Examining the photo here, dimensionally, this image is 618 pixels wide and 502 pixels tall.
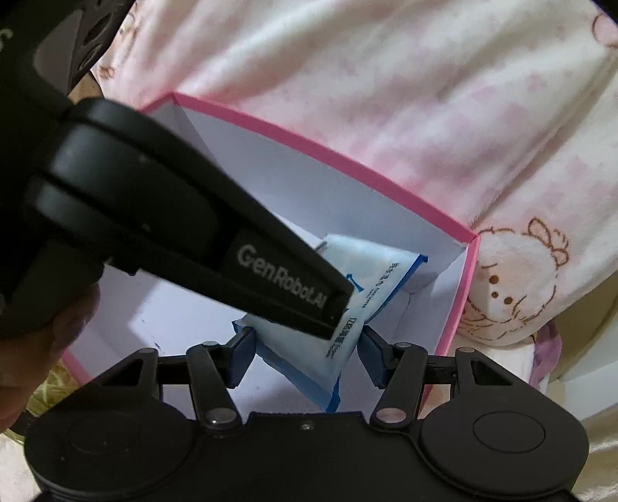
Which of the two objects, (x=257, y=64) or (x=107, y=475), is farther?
(x=257, y=64)

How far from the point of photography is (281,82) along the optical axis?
227 millimetres

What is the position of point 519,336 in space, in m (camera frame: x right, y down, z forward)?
(0.235, 0.072, 0.248)

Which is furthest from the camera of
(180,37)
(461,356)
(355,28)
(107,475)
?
(180,37)

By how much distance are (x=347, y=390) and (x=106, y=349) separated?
0.220 meters

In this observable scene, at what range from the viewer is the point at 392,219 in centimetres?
22.1

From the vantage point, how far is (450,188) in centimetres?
21.1

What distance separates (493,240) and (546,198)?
6.4cm

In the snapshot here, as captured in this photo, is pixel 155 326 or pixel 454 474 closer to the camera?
pixel 454 474

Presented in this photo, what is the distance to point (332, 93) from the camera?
0.219m

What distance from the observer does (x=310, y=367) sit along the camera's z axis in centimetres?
12.1

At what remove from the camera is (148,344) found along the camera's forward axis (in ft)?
0.742

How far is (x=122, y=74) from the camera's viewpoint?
0.255 m

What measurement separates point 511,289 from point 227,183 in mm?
267

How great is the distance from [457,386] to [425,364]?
15 mm

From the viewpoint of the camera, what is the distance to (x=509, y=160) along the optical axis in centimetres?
17.4

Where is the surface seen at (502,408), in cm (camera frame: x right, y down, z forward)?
(4.8, 3.3, 5.2)

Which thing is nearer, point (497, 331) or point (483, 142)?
point (483, 142)

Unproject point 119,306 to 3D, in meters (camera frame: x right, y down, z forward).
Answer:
(-0.177, 0.034, 0.235)

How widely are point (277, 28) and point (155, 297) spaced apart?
0.274 metres

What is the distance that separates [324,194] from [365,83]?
10.5 centimetres

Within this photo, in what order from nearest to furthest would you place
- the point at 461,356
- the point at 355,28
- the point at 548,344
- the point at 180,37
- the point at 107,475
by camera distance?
the point at 107,475
the point at 461,356
the point at 355,28
the point at 180,37
the point at 548,344

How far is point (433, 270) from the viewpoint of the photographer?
226mm
